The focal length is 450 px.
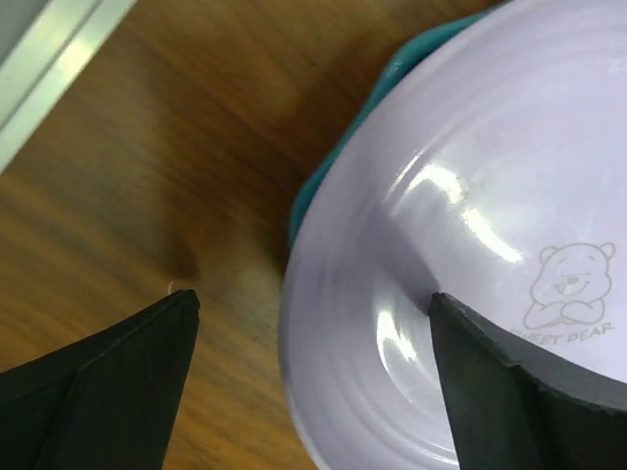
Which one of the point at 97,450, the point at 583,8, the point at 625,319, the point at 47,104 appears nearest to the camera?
the point at 97,450

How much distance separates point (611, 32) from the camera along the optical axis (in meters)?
0.116

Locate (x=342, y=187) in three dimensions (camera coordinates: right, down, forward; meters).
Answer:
(0.008, -0.013, 0.124)

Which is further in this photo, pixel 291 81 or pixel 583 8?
pixel 291 81

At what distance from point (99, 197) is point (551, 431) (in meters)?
0.141

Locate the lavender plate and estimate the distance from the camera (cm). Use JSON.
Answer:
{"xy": [515, 177], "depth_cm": 13.6}

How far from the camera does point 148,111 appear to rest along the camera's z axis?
0.455 feet

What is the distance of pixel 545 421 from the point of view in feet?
0.220

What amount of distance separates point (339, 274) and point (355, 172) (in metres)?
0.032

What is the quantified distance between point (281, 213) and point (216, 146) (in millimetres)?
31

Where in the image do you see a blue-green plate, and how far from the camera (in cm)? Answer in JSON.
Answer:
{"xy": [403, 60], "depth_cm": 12.9}

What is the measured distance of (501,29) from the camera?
110 millimetres

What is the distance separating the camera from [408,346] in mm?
153

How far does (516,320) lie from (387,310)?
0.160 ft

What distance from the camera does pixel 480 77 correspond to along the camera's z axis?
0.118 metres

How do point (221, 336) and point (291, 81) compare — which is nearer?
point (291, 81)

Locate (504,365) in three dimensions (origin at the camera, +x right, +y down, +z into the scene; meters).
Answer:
(0.037, 0.025, 0.084)

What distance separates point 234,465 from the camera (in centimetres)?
20.2

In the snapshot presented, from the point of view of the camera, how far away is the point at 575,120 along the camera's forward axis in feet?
0.422
